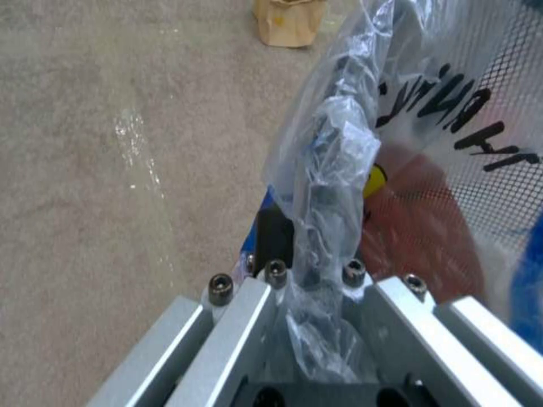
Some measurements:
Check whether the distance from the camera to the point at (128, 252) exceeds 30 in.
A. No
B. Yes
A. No
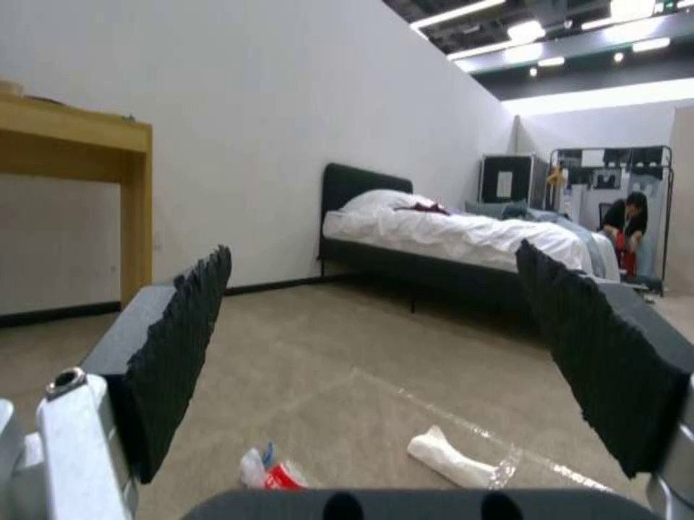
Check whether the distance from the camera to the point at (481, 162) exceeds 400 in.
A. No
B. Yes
A. No
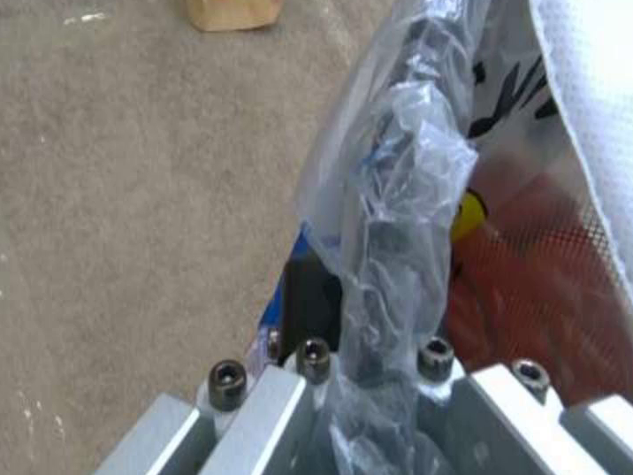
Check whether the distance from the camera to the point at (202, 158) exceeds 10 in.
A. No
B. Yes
B. Yes
